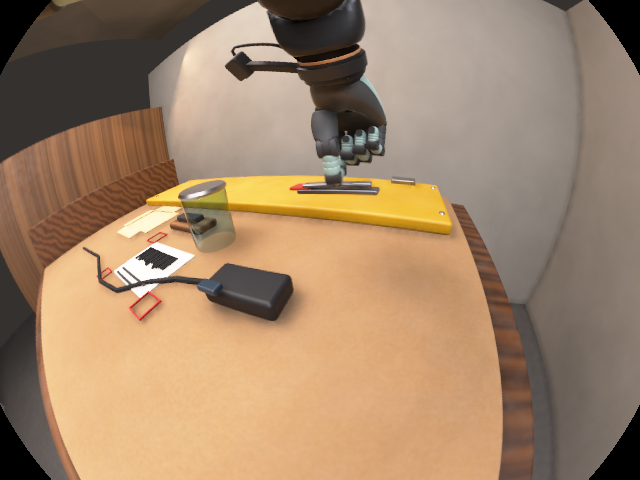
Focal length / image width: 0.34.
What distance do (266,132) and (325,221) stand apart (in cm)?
94.0

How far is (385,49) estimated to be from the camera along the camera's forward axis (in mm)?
706

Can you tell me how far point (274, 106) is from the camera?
1.053m

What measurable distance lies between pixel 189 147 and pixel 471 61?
195.8cm

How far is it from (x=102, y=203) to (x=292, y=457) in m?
1.195

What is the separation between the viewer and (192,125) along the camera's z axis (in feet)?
4.337

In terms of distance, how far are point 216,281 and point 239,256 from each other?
0.121m

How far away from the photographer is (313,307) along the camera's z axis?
27.4cm

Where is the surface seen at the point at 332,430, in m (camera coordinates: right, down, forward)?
(0.011, 0.164, 0.136)

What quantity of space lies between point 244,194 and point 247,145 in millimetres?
776

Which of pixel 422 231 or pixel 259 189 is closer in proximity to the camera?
pixel 422 231

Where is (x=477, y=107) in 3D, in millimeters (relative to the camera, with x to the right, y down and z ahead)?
(723, -608, 678)

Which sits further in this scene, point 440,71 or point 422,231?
point 440,71

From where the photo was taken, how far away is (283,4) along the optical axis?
0.277ft

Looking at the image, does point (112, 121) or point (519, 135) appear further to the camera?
point (112, 121)

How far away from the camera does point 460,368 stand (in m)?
0.168

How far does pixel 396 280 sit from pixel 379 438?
22.1cm

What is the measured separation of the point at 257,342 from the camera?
0.743ft

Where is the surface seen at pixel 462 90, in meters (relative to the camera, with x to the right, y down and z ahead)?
(0.649, -0.680, 0.670)

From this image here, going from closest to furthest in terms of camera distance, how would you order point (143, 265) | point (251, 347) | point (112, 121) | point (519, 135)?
1. point (251, 347)
2. point (143, 265)
3. point (519, 135)
4. point (112, 121)

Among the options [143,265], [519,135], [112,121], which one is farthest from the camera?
[112,121]

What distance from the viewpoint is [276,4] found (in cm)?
8.4

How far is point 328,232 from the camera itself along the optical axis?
0.455 metres
